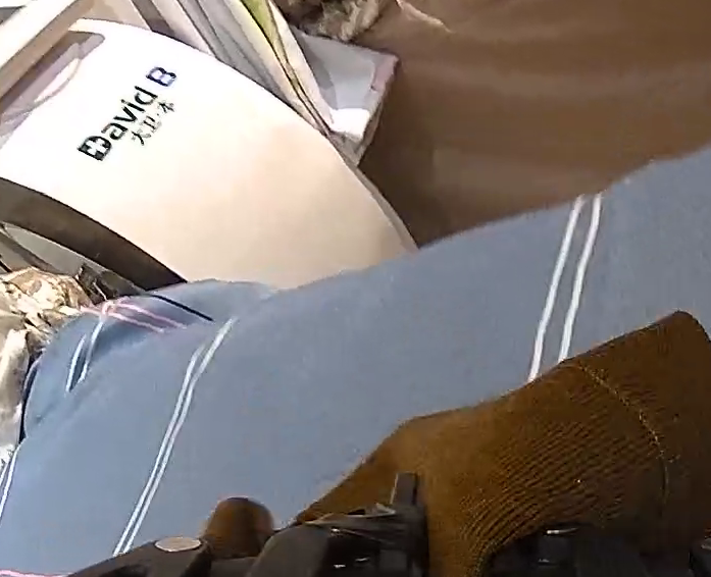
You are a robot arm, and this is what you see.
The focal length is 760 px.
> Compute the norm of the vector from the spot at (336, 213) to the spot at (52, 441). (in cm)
50.1
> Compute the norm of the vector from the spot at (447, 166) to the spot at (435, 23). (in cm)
24.8
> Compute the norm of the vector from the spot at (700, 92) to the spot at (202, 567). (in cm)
96.1
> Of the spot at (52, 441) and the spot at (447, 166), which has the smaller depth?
spot at (52, 441)
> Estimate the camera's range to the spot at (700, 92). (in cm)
87.9
